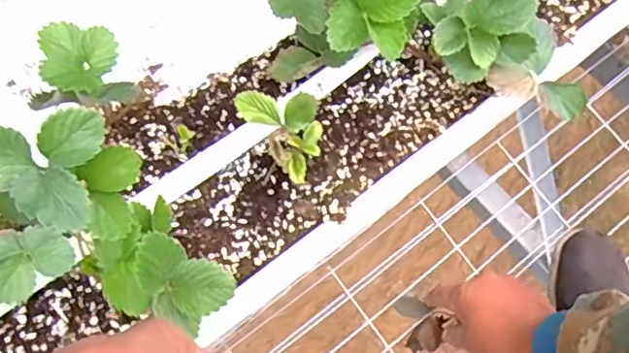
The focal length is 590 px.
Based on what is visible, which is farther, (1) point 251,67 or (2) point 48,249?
(1) point 251,67

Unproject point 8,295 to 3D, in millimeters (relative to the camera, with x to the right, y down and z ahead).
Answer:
(-166, 65, 319)

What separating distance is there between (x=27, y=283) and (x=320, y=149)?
9.77 inches

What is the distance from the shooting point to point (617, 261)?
25.56 inches

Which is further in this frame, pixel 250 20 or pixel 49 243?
pixel 250 20

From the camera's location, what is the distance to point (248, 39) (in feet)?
1.935

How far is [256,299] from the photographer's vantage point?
45.9cm

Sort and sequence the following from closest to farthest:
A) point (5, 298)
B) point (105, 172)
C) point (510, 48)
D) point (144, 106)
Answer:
point (5, 298), point (105, 172), point (510, 48), point (144, 106)

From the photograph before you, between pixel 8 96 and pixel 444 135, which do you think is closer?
pixel 444 135

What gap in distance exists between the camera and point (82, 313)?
44.5cm

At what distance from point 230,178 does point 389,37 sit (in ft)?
0.581

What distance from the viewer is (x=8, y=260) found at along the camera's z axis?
1.051 feet

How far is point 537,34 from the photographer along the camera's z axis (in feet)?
1.557

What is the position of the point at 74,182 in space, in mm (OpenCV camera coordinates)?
(-136, 4, 333)

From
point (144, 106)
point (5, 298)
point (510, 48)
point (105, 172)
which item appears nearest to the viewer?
point (5, 298)

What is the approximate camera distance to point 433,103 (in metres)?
0.520

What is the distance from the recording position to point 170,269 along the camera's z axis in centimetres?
37.1

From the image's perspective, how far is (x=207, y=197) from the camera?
1.591 feet

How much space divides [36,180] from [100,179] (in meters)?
0.038

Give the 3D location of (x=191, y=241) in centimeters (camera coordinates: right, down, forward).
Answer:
(-9.6, 5.1, 46.1)

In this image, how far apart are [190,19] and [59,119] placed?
0.982 feet

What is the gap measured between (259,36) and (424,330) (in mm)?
355

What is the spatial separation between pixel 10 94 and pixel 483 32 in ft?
1.431
